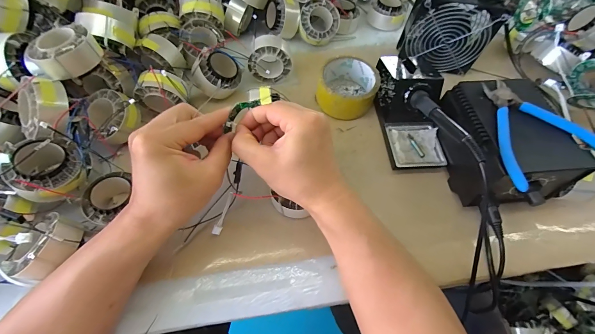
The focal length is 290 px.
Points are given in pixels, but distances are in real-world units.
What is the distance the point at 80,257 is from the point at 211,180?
127 millimetres

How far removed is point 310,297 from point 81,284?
0.211 meters

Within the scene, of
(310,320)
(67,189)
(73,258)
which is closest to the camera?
(73,258)

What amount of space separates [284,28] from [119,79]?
25.9cm

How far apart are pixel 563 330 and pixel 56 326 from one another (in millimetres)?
931

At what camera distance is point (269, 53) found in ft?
1.375

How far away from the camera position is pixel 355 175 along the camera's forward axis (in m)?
0.385

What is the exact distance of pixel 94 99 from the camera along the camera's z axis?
0.370 metres

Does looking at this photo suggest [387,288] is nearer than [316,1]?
Yes

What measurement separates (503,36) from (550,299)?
0.607m

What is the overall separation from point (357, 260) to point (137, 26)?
1.452 feet

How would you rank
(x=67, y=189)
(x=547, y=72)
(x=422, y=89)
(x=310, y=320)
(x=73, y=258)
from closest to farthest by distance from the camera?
1. (x=73, y=258)
2. (x=67, y=189)
3. (x=422, y=89)
4. (x=547, y=72)
5. (x=310, y=320)

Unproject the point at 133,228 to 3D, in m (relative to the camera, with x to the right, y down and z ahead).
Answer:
(-0.140, 0.053, 0.250)

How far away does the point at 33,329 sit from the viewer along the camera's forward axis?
23.2 cm

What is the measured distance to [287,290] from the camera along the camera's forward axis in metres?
0.320

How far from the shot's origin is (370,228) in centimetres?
27.0

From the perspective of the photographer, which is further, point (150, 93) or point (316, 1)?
point (316, 1)

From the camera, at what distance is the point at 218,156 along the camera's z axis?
285 mm

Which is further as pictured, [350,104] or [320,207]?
[350,104]

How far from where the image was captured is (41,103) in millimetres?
296

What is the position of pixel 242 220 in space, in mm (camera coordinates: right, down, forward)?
(-68, 66, 361)

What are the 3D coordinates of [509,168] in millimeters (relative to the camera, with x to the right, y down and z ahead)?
(213, 1, 294)

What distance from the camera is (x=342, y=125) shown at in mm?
426
